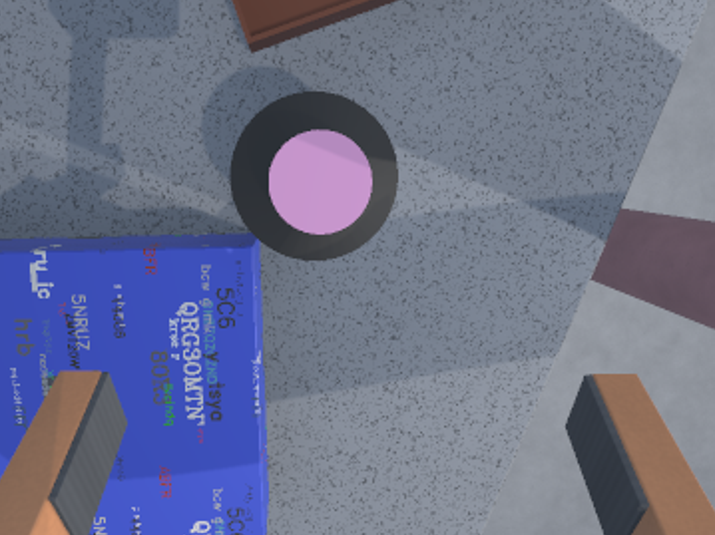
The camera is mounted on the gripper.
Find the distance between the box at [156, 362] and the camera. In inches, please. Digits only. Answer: 10.5
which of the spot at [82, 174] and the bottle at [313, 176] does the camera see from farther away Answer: spot at [82, 174]
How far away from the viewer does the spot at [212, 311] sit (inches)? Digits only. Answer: 10.4
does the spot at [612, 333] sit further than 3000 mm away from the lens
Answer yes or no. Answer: no
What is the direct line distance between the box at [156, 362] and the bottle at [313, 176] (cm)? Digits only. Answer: 14.8
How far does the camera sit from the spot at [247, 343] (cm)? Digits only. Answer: 27.0
